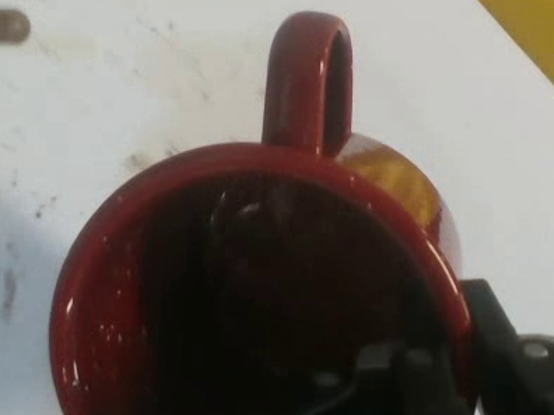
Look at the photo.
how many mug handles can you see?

Just one handle is visible.

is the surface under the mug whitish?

Yes, it's white with some dark marks.

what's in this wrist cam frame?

A close-up from above of a glossy red mug with a dark interior on a marked white surface, with dark gripper parts at the lower right and a bit of yellow in the top right corner.

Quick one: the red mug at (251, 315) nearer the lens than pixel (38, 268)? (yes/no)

Yes.

